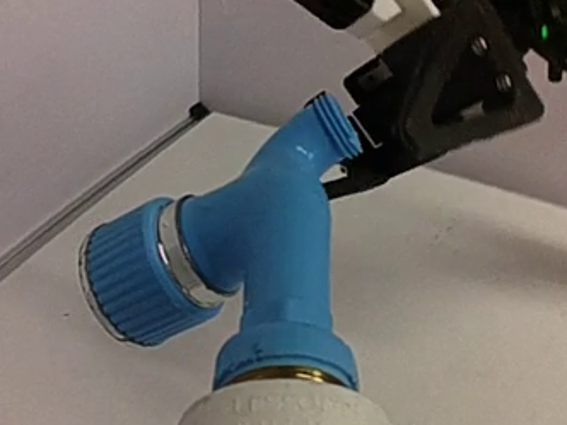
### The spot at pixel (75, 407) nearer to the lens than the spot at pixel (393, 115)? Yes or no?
No

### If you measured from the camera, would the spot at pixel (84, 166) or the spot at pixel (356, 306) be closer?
spot at pixel (356, 306)

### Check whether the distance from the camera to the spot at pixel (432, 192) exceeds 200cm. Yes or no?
No

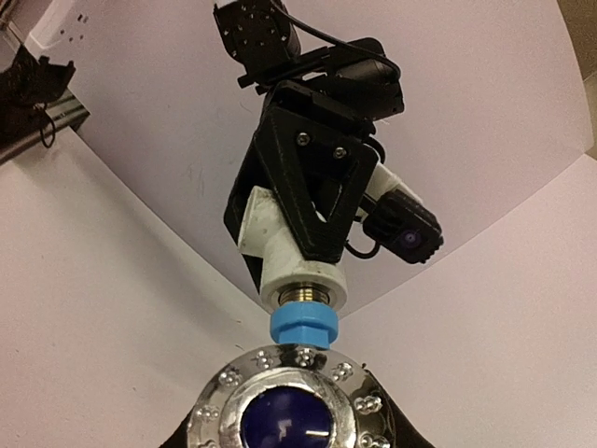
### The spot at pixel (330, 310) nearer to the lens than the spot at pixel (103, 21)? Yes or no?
Yes

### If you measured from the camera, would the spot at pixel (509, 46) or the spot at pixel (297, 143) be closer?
spot at pixel (297, 143)

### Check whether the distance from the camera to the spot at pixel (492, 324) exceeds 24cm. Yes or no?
Yes

